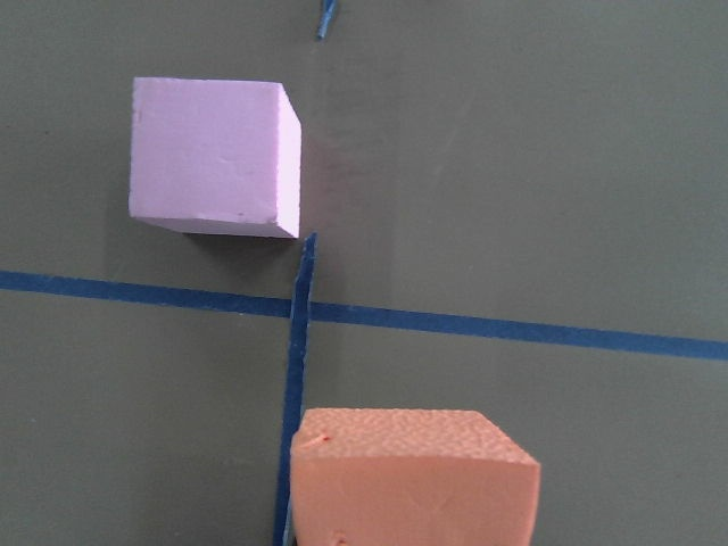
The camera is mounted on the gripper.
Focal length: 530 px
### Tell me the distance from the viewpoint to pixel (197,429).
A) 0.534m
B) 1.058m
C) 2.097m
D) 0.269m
D

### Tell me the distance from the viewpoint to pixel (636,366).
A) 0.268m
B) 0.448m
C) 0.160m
A

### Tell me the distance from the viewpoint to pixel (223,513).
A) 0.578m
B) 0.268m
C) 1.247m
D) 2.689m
B

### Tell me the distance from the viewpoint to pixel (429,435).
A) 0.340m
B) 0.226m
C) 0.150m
C

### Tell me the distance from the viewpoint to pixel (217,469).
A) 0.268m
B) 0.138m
A

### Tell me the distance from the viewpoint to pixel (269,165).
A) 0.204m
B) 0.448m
A

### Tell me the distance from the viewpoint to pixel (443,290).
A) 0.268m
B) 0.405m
A

